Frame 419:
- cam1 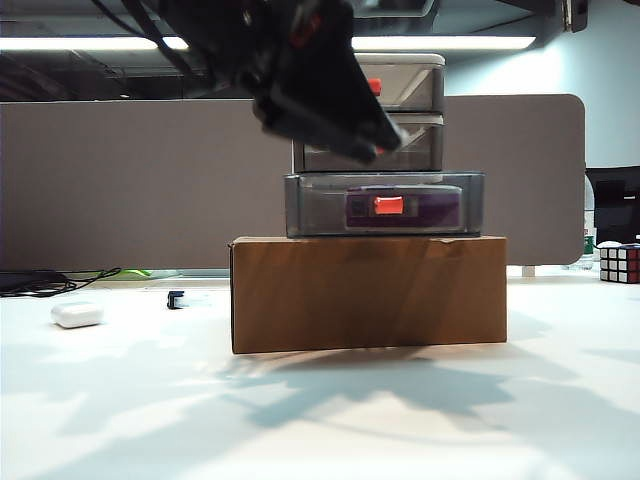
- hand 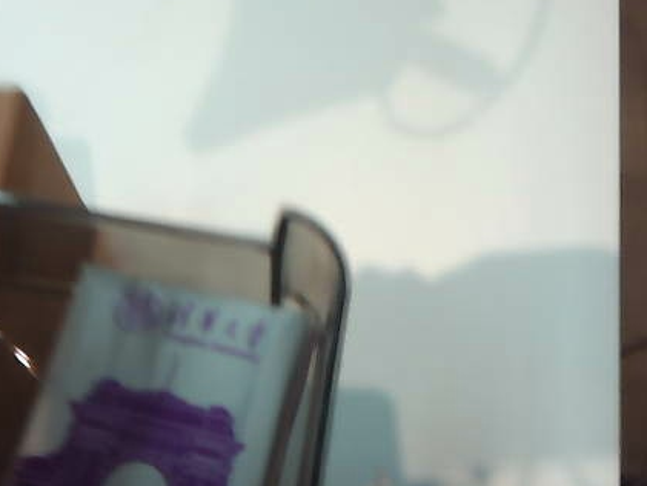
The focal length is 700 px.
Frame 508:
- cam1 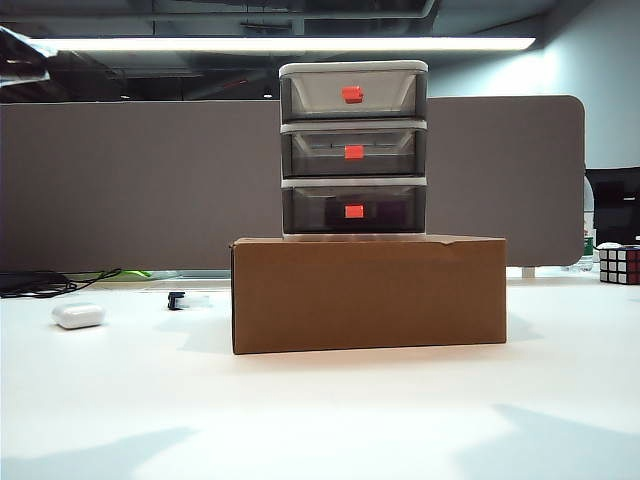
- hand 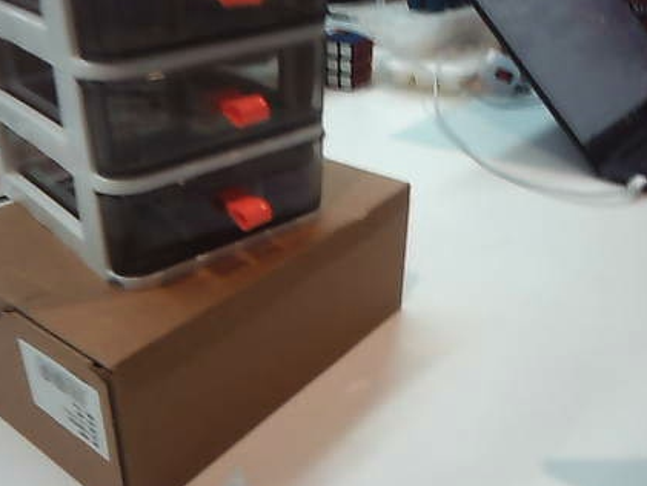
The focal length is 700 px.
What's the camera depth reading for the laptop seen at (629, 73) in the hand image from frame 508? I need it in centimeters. 76.4
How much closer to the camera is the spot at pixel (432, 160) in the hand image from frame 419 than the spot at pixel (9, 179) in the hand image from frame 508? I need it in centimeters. 6.8
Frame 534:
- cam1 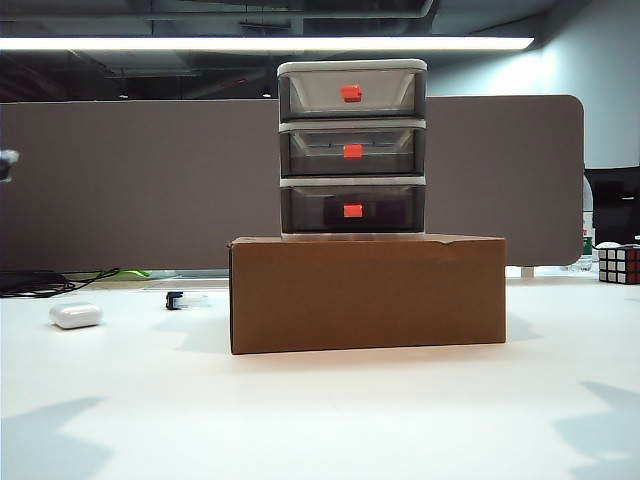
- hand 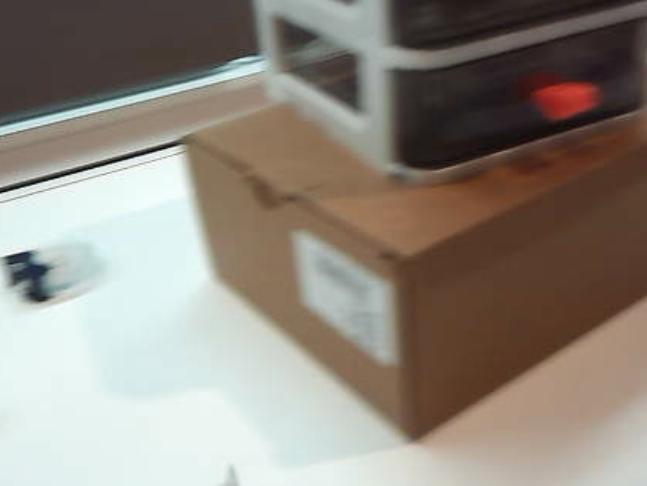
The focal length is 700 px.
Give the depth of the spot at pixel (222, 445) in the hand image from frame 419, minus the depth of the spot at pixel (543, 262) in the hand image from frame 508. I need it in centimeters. -39.8
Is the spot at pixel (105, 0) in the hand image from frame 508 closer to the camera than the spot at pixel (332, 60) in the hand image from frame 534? Yes.
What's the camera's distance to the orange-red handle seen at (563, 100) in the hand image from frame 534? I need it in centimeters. 29.1
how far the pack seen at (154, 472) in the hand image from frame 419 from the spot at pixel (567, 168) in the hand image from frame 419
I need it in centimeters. 24.8
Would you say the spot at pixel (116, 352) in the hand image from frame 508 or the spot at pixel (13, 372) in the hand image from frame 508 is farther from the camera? spot at pixel (13, 372) in the hand image from frame 508
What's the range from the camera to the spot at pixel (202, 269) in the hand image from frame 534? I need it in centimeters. 41.1
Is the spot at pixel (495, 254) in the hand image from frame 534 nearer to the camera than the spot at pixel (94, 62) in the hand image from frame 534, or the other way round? spot at pixel (495, 254) in the hand image from frame 534
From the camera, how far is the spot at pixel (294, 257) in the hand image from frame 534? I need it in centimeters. 30.7
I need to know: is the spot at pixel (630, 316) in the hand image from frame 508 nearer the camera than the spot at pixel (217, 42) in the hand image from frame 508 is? No.
